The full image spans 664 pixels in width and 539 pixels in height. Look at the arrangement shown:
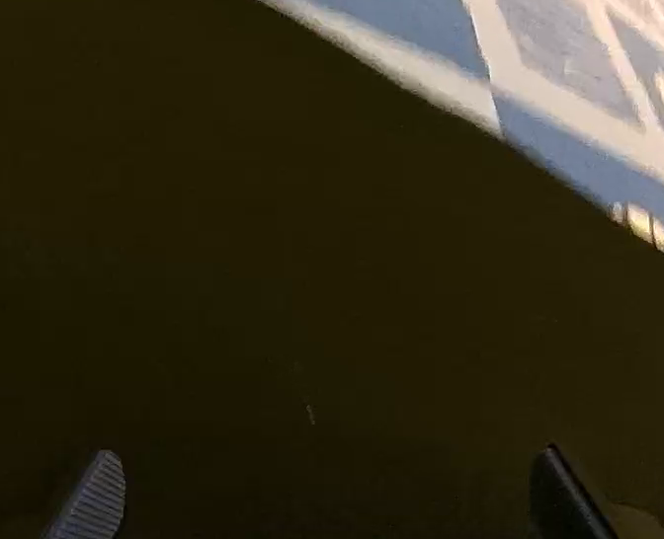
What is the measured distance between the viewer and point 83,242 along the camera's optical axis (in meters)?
0.145

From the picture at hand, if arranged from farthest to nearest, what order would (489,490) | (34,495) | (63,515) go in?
(489,490) → (34,495) → (63,515)

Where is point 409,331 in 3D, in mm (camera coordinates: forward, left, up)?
(187, -24, -19)

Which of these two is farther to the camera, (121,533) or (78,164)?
(78,164)

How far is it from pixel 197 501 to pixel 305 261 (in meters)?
0.078

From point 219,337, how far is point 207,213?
3.7 centimetres

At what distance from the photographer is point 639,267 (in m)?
0.285

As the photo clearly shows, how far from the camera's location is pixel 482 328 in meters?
0.205

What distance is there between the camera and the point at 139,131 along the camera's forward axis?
0.554ft

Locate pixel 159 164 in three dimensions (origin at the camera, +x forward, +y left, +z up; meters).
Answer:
(0.167, 0.049, 0.030)

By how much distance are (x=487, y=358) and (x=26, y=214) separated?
150mm

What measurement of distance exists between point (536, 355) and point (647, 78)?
408mm

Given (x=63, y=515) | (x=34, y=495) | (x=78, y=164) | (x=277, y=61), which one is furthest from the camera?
(x=277, y=61)

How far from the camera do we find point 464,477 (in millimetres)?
173

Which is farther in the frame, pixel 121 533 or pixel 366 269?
pixel 366 269

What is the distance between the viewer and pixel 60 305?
13.5 centimetres

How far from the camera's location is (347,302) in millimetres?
180

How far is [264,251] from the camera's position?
6.81 inches

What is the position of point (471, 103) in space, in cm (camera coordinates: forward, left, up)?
(29.3, -7.1, 8.4)

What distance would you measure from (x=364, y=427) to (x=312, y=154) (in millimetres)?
91

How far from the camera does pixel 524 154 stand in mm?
273

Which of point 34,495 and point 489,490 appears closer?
point 34,495

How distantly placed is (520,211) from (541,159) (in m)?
0.072
